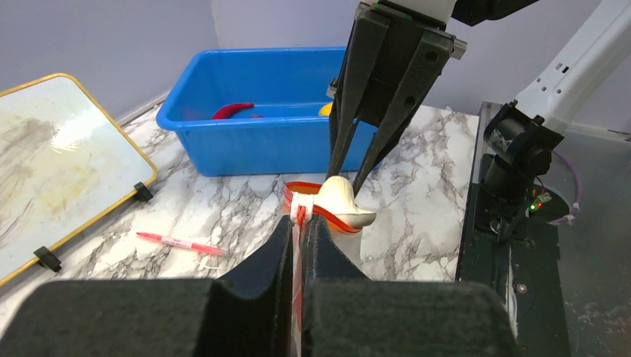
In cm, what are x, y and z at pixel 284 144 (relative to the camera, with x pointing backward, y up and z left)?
(-51.3, 6.0, 5.4)

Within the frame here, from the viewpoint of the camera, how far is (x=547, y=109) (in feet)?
1.329

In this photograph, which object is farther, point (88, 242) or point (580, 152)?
point (580, 152)

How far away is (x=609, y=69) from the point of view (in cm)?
37.9

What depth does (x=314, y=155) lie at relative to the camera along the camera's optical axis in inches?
21.22

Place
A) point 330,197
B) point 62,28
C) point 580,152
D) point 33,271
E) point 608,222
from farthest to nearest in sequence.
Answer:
point 580,152
point 62,28
point 608,222
point 33,271
point 330,197

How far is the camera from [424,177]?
0.568 meters

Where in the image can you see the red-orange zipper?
[298, 185]

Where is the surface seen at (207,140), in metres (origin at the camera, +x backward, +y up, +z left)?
(-0.497, 0.065, 0.171)

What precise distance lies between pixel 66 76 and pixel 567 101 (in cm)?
70.4

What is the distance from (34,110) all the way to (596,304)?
0.786 meters

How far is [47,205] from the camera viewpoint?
1.419ft

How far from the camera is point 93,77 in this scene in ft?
2.137

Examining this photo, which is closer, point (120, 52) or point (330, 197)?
point (330, 197)

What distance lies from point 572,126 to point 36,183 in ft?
3.192

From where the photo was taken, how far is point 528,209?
0.503 m

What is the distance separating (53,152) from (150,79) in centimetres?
38.4

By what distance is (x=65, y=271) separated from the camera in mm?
425
